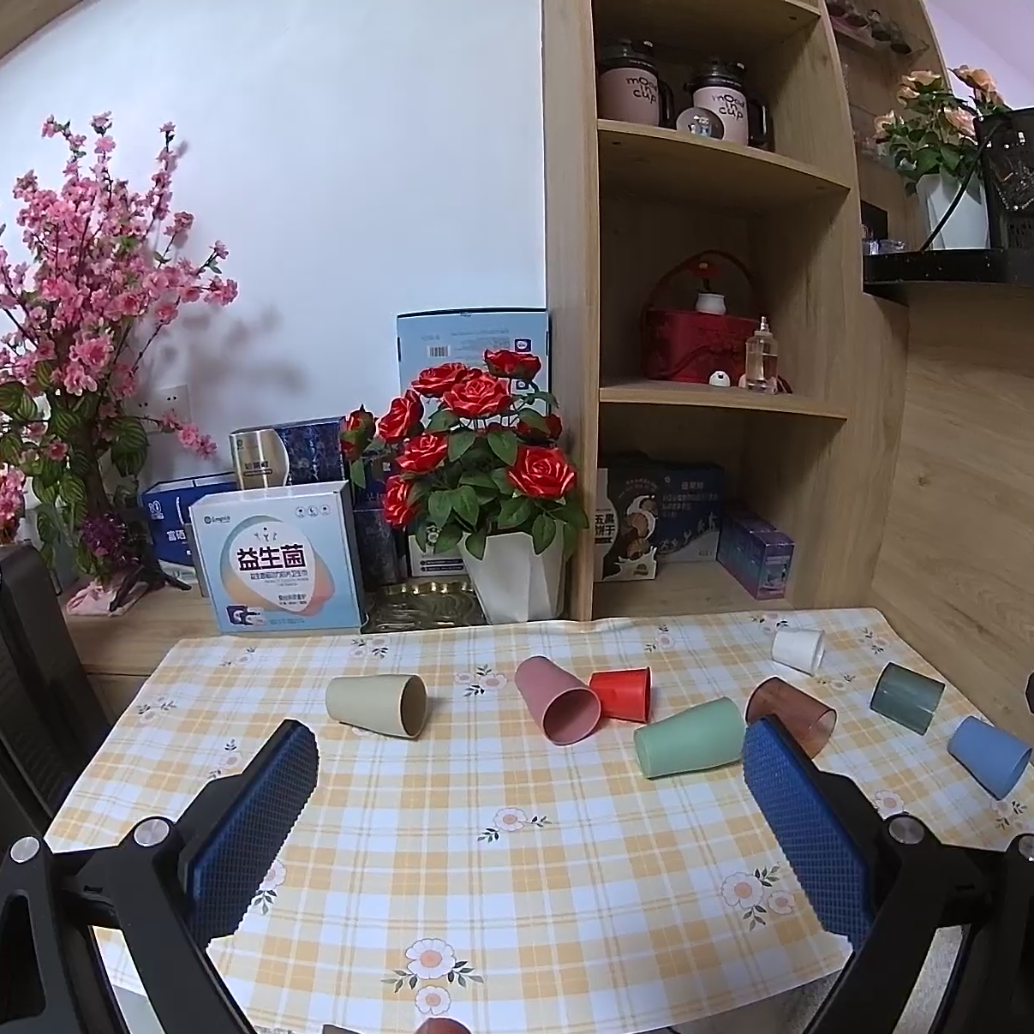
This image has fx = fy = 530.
Question: Would shifting the beige cup located at 380,702 a little to the left in the picture bring it closer to the mint-green cup located at 703,736 there? Answer in JSON.
Answer: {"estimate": "no"}

Question: A speaker who always confuses left and right asks for 'the left one' of the beige cup located at 380,702 and the smaller red cup located at 623,690 in this picture. Which do they actually want, the beige cup located at 380,702 or the smaller red cup located at 623,690? Answer in JSON.
Answer: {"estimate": "the smaller red cup"}

